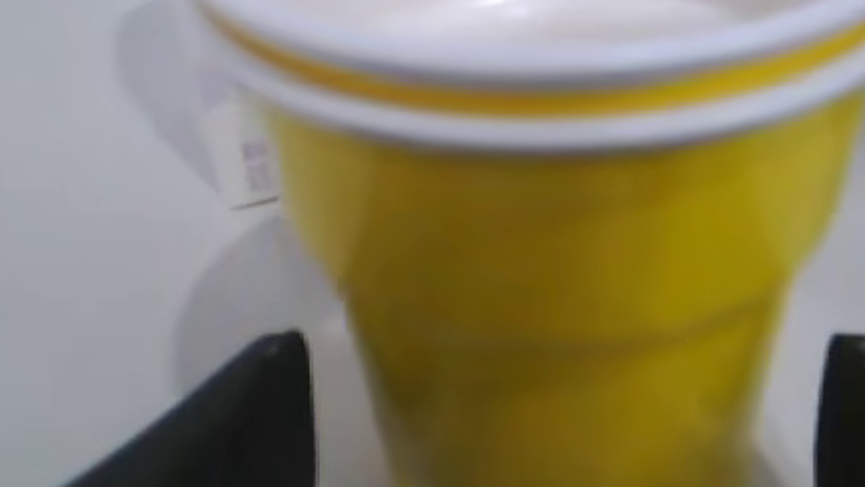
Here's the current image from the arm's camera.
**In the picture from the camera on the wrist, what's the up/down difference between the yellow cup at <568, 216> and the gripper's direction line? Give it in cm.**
up 4.3

